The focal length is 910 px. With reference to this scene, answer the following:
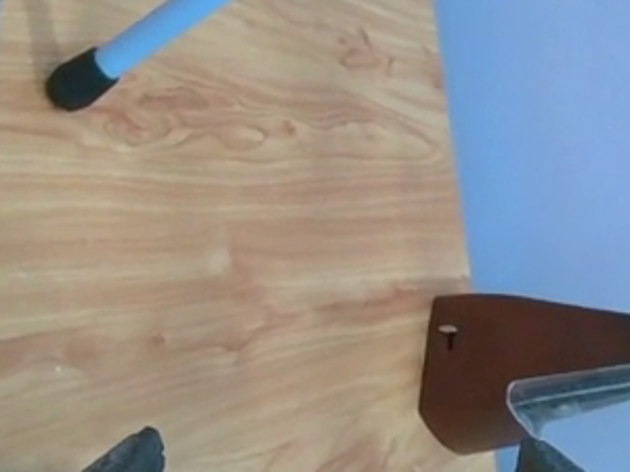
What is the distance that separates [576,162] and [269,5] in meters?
0.356

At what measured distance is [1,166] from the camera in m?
0.362

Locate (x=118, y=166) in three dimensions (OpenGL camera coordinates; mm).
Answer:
(-88, 30, -420)

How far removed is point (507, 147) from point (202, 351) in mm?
459

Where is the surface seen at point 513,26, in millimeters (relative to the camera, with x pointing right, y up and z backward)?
(175, 182, -820)

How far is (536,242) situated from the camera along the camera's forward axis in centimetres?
81.4

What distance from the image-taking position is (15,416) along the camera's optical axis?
345 millimetres

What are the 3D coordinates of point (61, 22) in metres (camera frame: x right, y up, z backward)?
(-0.108, 0.090, -0.404)

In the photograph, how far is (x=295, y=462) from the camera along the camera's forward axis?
0.505 meters

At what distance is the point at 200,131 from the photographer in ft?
1.569

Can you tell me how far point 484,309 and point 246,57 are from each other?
268 mm

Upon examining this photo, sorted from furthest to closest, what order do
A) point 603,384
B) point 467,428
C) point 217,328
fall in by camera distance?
point 467,428, point 603,384, point 217,328

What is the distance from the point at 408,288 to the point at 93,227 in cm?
31.6

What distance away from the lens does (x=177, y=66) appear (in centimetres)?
47.0

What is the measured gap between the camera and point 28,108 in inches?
14.94

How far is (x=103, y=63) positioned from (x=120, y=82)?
54mm

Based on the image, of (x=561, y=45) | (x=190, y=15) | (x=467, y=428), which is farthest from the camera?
(x=561, y=45)

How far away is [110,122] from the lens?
420 millimetres

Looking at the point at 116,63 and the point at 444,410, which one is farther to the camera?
the point at 444,410

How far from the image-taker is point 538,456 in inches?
5.09

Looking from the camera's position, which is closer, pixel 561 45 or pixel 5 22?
pixel 5 22

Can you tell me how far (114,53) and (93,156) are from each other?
0.169 feet

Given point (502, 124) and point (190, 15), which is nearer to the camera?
point (190, 15)
